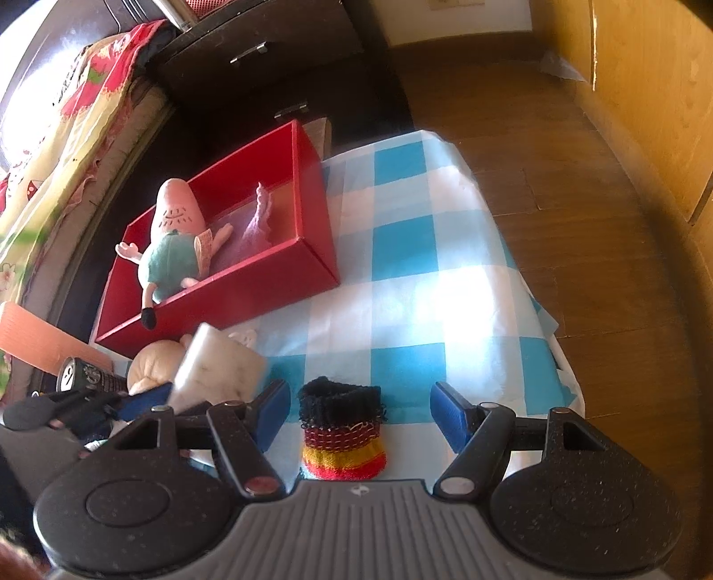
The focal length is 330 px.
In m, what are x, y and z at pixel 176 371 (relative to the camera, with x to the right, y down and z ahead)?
(-0.158, 0.052, 0.254)

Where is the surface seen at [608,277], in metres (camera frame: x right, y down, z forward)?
(0.401, -0.054, 0.422)

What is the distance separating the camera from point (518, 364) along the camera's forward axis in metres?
0.20

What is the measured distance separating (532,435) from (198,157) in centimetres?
91.1

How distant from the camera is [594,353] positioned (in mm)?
390

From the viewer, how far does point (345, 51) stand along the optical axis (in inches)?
20.41

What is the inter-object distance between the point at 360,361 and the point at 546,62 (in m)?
1.02

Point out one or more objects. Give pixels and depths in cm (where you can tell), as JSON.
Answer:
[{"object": "striped knit sock", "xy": [343, 437], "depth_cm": 17.6}, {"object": "wooden floor", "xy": [579, 188], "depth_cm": 50.5}, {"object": "flowered cover", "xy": [67, 133]}]

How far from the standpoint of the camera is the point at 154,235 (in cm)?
30.7

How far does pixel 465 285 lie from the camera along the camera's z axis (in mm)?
233

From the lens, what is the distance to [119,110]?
0.47 meters

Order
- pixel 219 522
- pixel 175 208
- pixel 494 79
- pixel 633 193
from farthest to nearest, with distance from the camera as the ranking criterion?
pixel 494 79 → pixel 633 193 → pixel 175 208 → pixel 219 522

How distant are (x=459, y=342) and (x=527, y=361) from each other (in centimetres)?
5.0

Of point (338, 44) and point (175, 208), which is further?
point (338, 44)

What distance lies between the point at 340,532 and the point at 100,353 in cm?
44.9

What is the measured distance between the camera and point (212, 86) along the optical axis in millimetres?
582

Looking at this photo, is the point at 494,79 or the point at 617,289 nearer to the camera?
the point at 617,289

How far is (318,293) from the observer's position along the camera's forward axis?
277 millimetres
